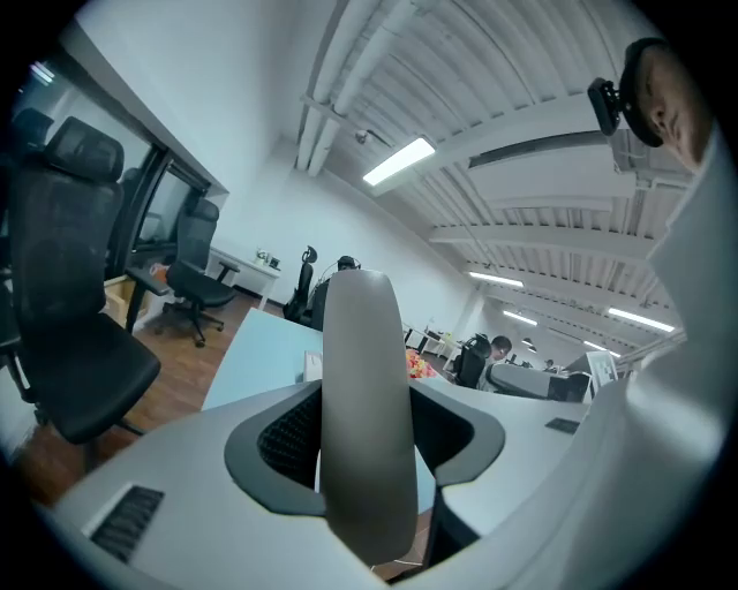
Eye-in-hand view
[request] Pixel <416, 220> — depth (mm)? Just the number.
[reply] 3496
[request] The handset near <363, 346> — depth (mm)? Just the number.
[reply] 99
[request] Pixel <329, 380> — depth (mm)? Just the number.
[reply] 96
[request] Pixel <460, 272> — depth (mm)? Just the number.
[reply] 4411
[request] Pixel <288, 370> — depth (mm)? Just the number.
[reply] 452
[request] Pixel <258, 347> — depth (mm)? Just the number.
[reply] 471
